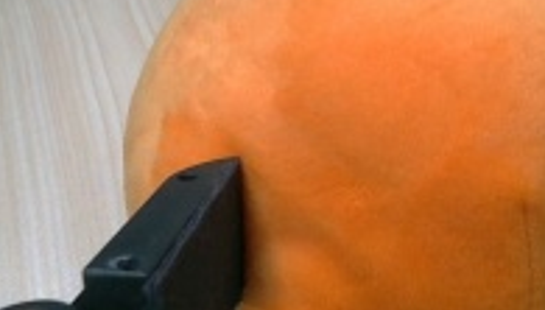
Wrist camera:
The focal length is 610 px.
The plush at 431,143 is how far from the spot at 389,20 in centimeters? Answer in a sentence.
Measured point to point, the spot at 389,20 and the plush at 431,143 are 1.9 centimeters apart.
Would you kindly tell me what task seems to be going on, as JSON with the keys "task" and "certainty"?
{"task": "touching or grasping a soft-looking object with a gripper", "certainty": "low"}
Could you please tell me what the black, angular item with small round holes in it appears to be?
A gripper finger
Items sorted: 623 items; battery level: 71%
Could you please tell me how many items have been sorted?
623 items
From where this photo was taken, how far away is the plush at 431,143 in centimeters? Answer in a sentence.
From the viewpoint of this photo, the plush at 431,143 is 7.9 centimeters away.
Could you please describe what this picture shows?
A black gripper finger reaches in from the lower left against a large, rounded, soft-looking orange object, with a pale wood-grain surface visible at the left.
